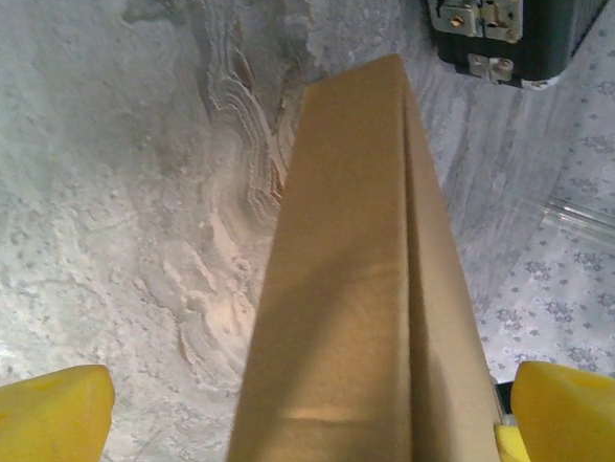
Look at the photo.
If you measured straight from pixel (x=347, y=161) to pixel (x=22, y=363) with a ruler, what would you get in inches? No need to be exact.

5

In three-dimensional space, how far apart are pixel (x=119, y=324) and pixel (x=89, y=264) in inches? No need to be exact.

1

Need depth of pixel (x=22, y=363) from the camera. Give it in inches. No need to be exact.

5

